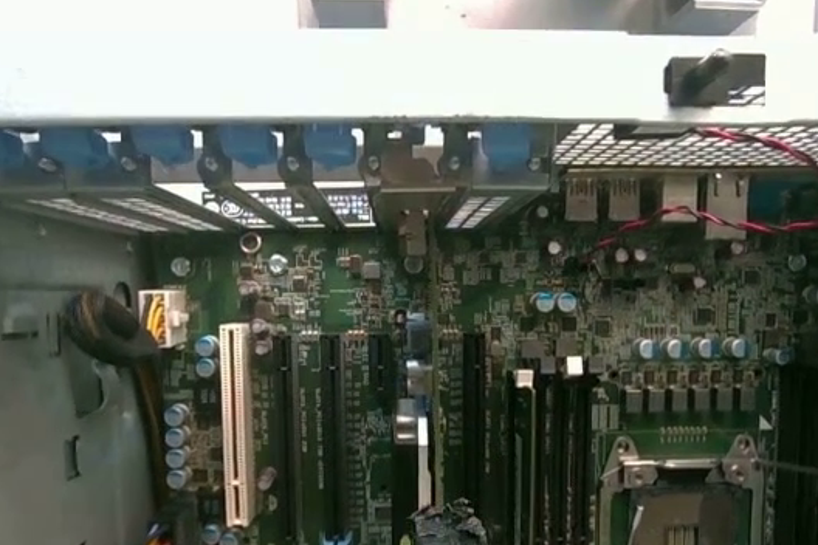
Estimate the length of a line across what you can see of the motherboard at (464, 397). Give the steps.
True span ≈ 27.6 cm
Edge pixels: (165, 392), (780, 404)
Span in the image = √((780 - 165)² + (404 - 392)²) = 615 px
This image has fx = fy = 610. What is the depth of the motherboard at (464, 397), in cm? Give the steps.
Distance = focal length · true span / span in the image = 610 · 27.6 / 615 = 27.4 cm
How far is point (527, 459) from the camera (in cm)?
26.0
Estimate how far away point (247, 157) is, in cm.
14.5
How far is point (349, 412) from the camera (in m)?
0.270
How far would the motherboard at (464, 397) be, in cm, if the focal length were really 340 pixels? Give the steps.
Distance = focal length · true span / span in the image = 340 · 27.6 / 615 = 15.3 cm
